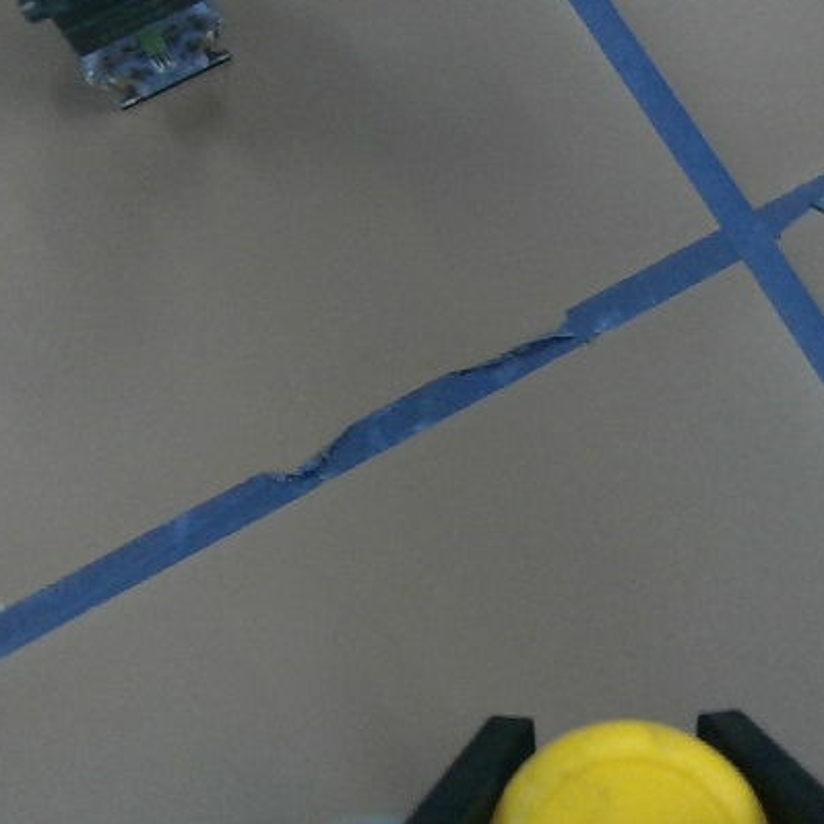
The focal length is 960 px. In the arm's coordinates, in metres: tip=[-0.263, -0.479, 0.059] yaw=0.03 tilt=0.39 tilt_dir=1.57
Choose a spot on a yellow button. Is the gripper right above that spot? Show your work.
Yellow button: pixel (626, 816)
Where the gripper would land: (611, 760)
Error right in the picture ≈ 0.000 m
Error up in the picture ≈ -0.005 m
Picture right, in the arm's axes = (cos(yaw), sin(yaw)) = (cos(0.03), sin(0.03)) = (1.000, 0.030)
Picture up, in the arm's axes = (-sin(yaw), cos(yaw)) = (-0.030, 1.000)
Move = error right × picture right + error up × picture up = 0.000 × (1.000, 0.030) + (-0.005) × (-0.030, 1.000) = (0.000, -0.005) m
Goal = tip + move = (-0.263, -0.479) + (0.000, -0.005) = (-0.263, -0.484) m
Distance to move = √(0.000² + (-0.005)²) = 0.005 m
Lined up (within 0.02 m)? 0.005 < 0.02, so yes
